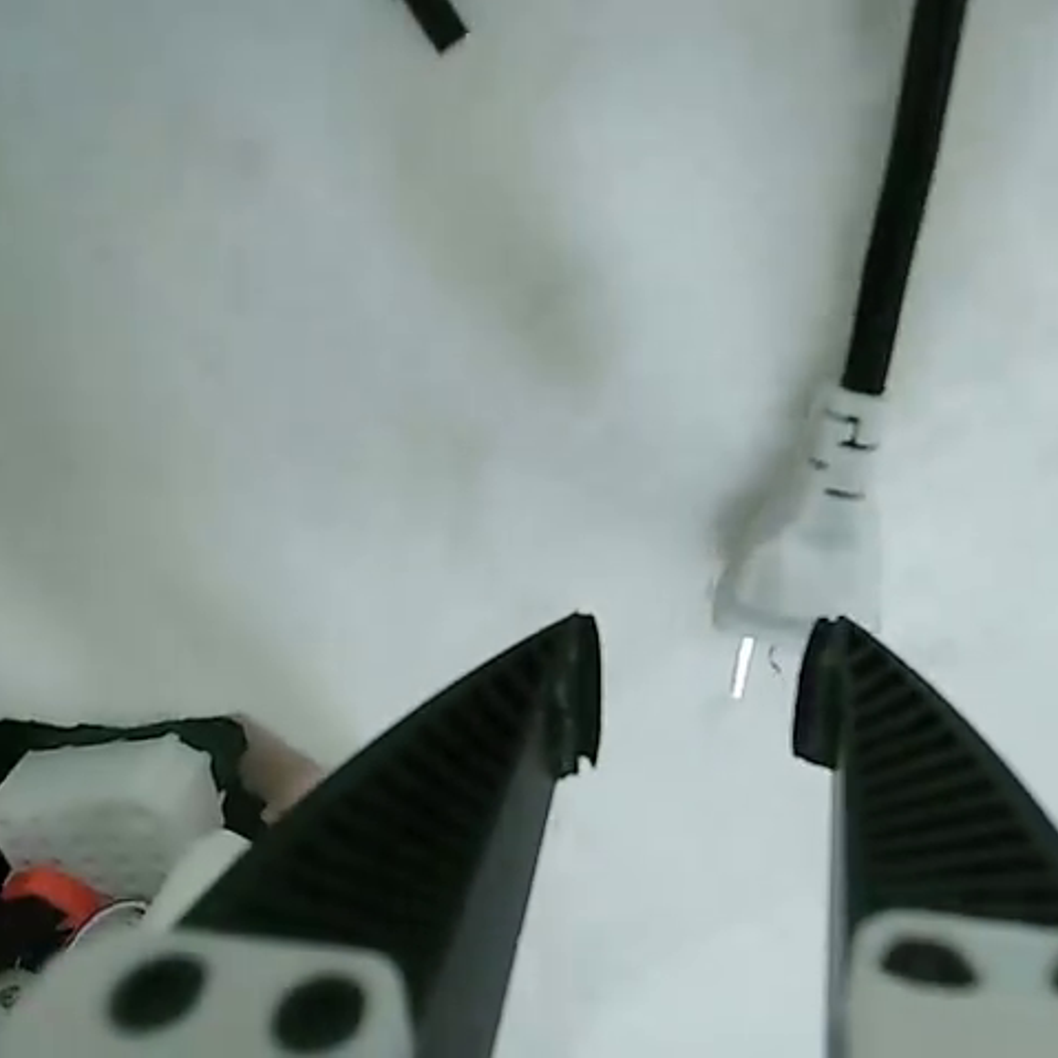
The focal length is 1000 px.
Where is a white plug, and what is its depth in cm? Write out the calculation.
Position in the image: (802, 566)
Edges: (757, 520), (875, 586)
Size in the image = √((875 - 757)² + (586 - 520)²) = 135 px
Actual size ≈ 2.0 cm
Distance = focal length · actual size / size in the image = 1000 · 2.0 / 135 = 14.8 cm
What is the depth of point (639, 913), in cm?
21.5
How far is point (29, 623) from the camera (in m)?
0.193
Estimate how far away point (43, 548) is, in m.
0.179
